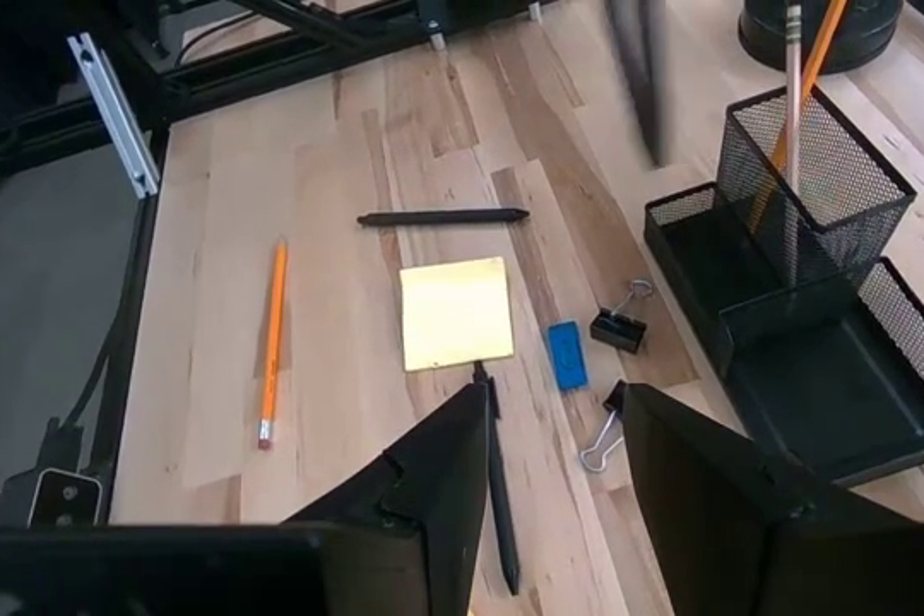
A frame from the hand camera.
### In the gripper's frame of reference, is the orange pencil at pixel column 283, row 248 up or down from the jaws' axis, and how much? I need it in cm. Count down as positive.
6.1

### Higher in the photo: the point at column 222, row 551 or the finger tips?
the finger tips

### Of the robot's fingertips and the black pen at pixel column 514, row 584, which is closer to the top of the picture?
the robot's fingertips

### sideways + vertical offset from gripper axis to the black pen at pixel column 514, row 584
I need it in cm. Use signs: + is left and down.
0.9, 19.0

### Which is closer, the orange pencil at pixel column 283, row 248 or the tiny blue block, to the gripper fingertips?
tiny blue block

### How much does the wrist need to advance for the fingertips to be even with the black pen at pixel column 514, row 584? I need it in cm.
13.4

